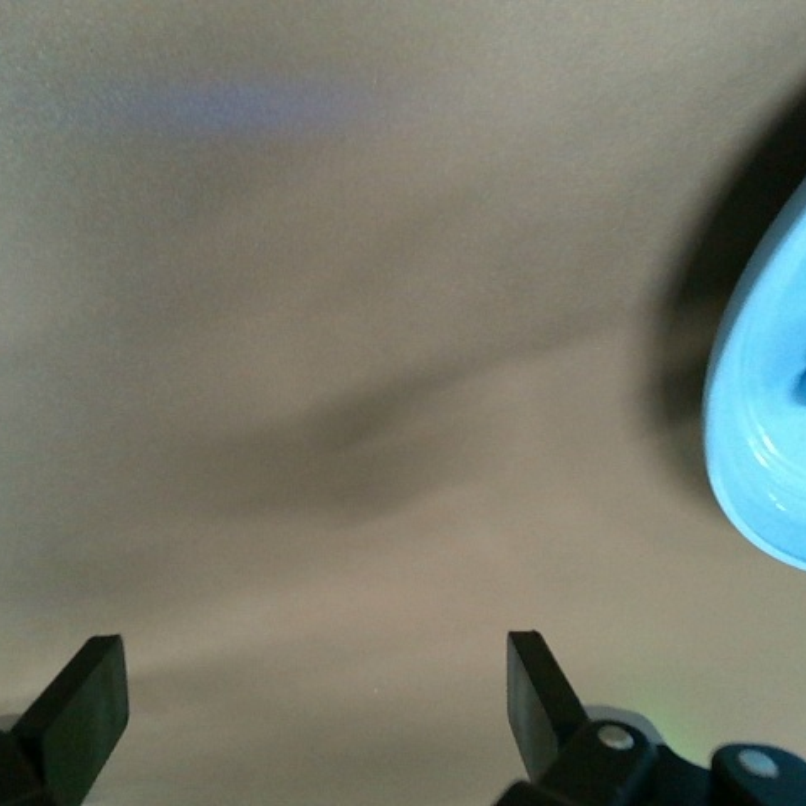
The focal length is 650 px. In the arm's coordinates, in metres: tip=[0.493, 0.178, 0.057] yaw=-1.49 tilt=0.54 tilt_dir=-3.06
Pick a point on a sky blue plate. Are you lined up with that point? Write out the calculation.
Sky blue plate: at (759, 454)
Where the gripper would land: (325, 474)
Gap right in the picture ≈ 0.134 m
Gap up in the picture ≈ 0.014 m
Picture right, in the arm's axes = (cos(yaw), sin(yaw)) = (cos(-1.49), sin(-1.49)) = (0.081, -0.997)
Picture up, in the arm's axes = (-sin(yaw), cos(yaw)) = (0.997, 0.081)
Move = gap right * picture right + gap up * picture up = 0.134 * (0.081, -0.997) + 0.014 * (0.997, 0.081) = (0.025, -0.132) m
Goal = tip + move = (0.493, 0.178) + (0.025, -0.132) = (0.518, 0.046) m
Length of the move = sqrt(0.025^2 + (-0.132)^2) = 0.134 m
Lined up (within 0.02 m)? 0.134 >= 0.02, so no
